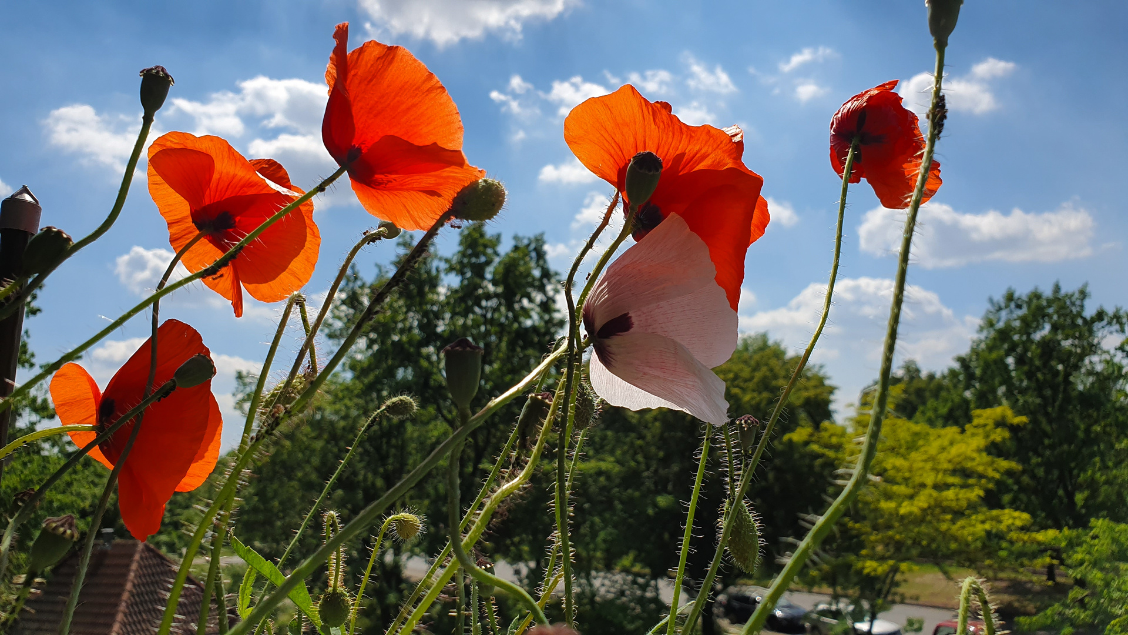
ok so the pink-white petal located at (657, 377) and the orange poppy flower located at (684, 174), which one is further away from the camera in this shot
orange poppy flower
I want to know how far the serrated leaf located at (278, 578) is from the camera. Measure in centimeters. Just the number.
24.8
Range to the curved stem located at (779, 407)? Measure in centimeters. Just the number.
24.7
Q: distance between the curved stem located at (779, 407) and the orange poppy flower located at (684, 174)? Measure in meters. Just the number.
0.075
